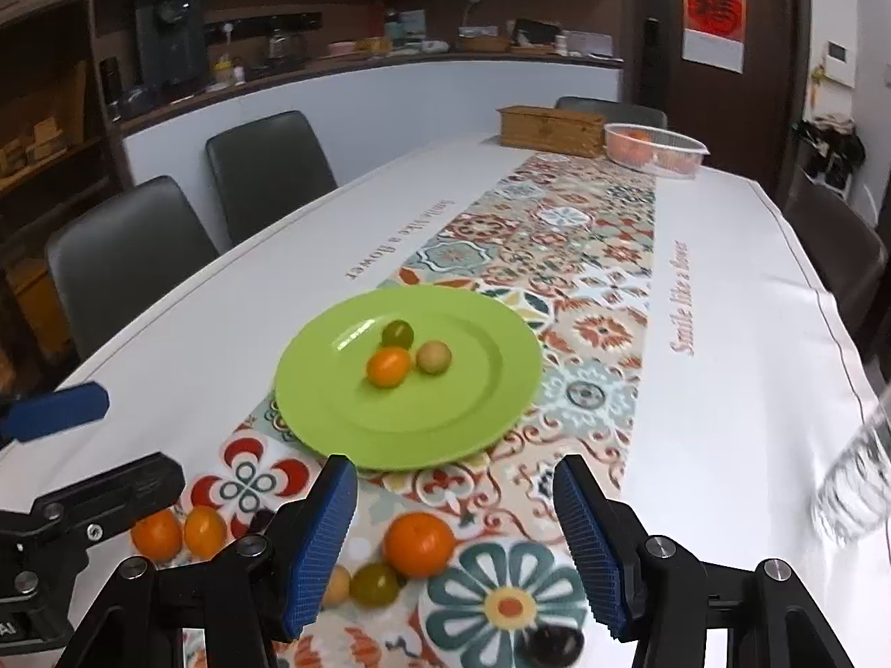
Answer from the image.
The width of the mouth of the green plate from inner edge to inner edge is 19.5 cm.
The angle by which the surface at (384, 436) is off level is 21°.
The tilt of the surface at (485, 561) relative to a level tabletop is 0°.
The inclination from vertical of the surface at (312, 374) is 69°.
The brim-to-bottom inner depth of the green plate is 1.6 cm.
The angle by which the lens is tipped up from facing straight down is 53°.
